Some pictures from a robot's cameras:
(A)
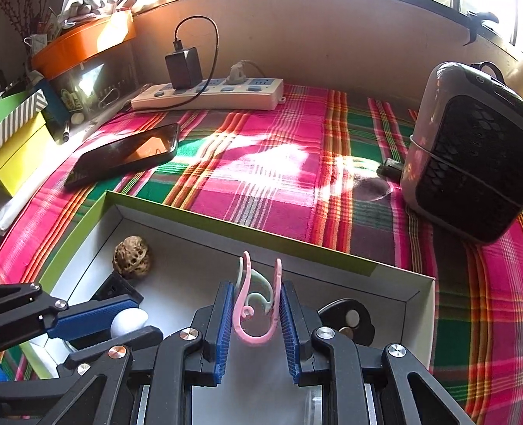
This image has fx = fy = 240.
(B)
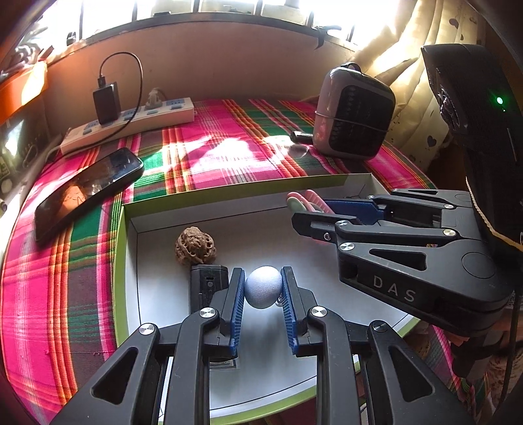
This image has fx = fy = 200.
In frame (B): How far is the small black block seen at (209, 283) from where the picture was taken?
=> 4.5 inches
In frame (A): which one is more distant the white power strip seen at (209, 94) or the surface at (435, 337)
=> the white power strip seen at (209, 94)
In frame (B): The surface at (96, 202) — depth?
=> 6.2 inches
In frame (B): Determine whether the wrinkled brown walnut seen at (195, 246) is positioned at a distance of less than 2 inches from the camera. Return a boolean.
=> false
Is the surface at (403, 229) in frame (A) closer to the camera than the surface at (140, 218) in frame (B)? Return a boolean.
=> false
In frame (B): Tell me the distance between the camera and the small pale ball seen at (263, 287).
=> 4.1 inches
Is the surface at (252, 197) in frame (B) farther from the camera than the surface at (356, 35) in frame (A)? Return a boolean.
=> false
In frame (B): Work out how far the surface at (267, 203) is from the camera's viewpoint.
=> 6.9 inches
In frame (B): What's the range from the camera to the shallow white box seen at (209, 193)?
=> 5.8 inches
